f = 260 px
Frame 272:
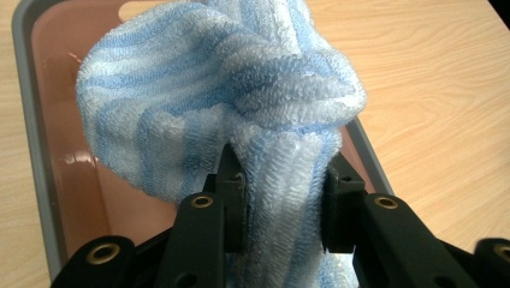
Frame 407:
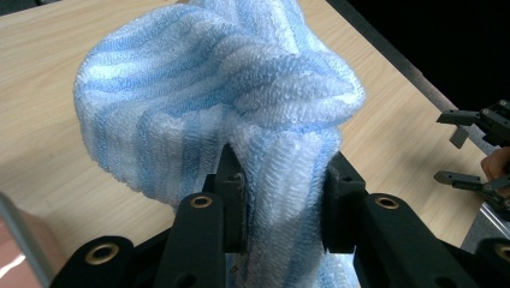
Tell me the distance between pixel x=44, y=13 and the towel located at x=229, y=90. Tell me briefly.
~395 mm
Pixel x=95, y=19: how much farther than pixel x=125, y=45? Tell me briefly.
249 mm more distance.
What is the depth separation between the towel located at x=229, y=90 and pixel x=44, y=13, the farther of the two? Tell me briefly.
Close to 247 mm.
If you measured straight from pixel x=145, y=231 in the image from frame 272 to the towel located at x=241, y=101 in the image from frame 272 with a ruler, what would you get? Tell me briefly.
Around 157 mm.
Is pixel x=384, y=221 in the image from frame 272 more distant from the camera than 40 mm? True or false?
True.
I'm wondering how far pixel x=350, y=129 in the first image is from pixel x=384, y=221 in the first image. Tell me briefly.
That's roughly 131 mm.
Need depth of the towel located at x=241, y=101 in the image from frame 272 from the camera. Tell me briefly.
The depth is 89 mm.
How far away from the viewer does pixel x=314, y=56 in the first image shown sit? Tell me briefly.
Pixel x=314, y=56 in the first image shown sits about 84 mm away.
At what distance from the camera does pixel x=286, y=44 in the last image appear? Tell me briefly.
Maybe 93 mm.
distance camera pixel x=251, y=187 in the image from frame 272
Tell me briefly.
Close to 81 mm.
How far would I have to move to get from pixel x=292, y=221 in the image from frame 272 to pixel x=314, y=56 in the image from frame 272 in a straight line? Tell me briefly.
That's roughly 53 mm.
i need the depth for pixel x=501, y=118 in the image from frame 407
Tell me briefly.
Somewhere near 313 mm.
